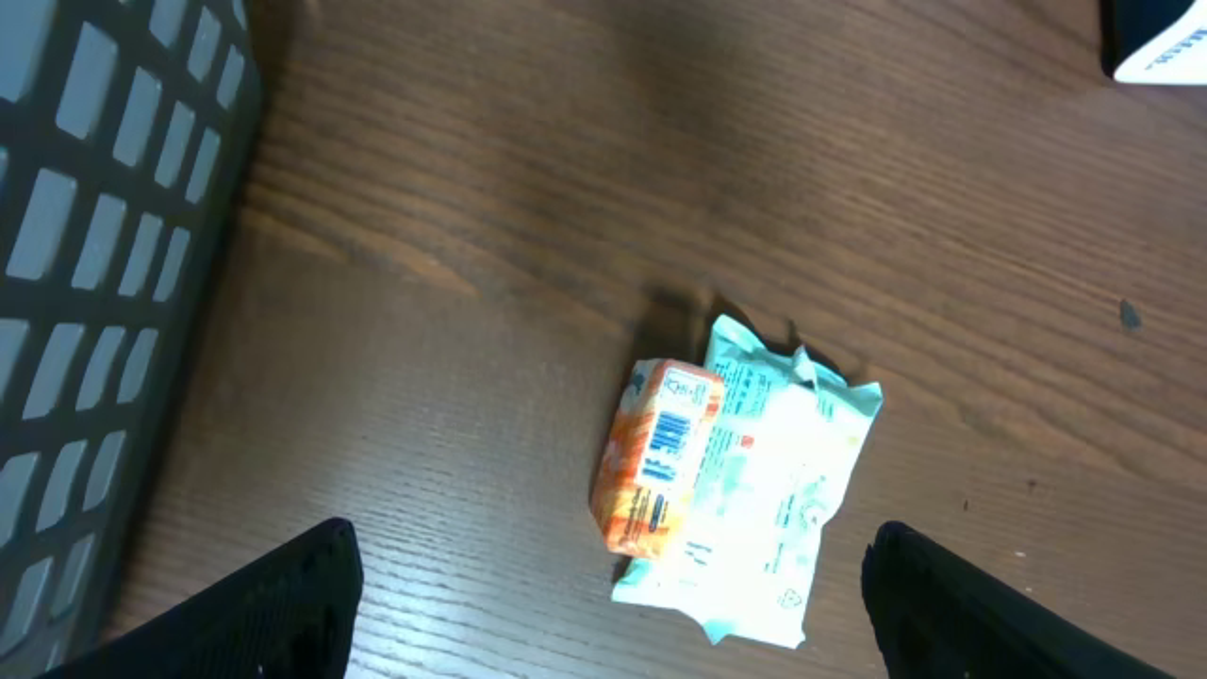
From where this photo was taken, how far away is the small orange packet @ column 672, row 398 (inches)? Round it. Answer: I'd say 9 inches.
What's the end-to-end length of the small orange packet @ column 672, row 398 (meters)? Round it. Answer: My estimate is 0.07 meters.
